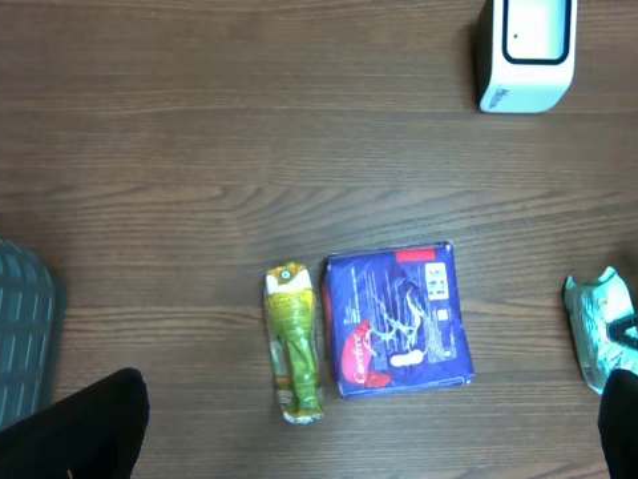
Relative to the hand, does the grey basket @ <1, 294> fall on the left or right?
left
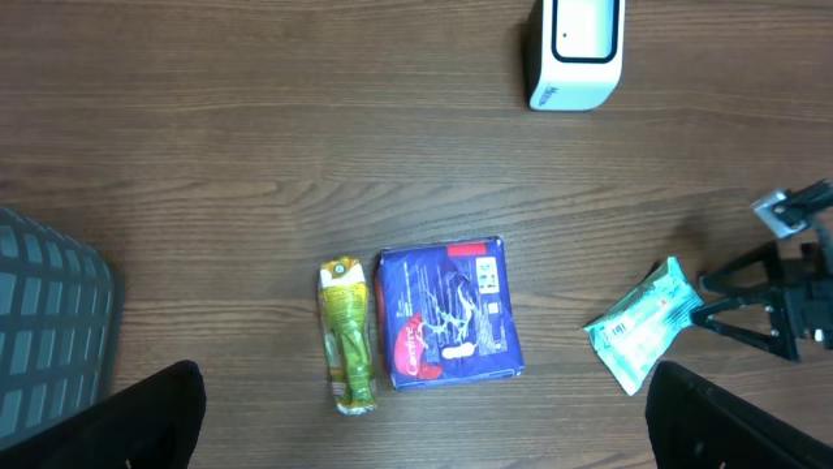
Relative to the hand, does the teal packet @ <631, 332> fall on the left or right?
right
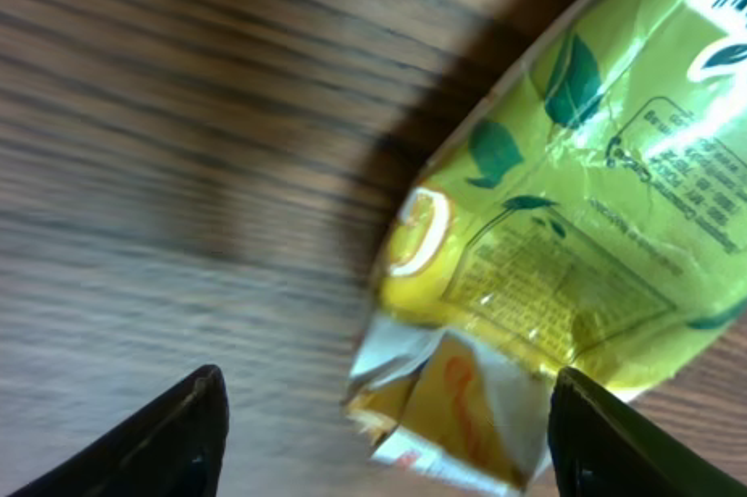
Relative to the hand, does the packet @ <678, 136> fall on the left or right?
right
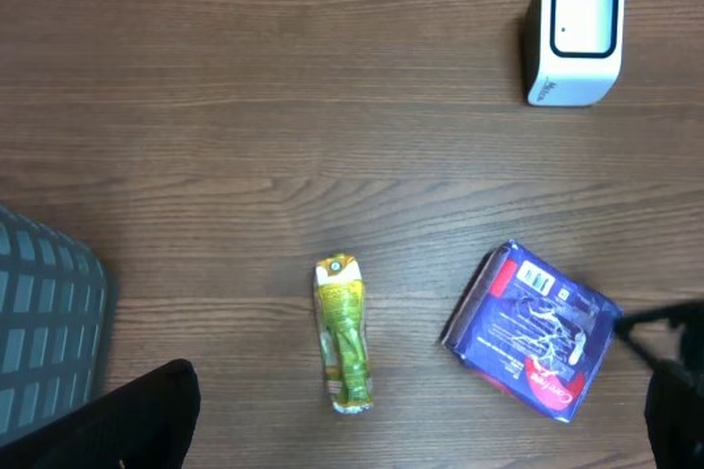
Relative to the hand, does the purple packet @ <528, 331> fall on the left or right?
right
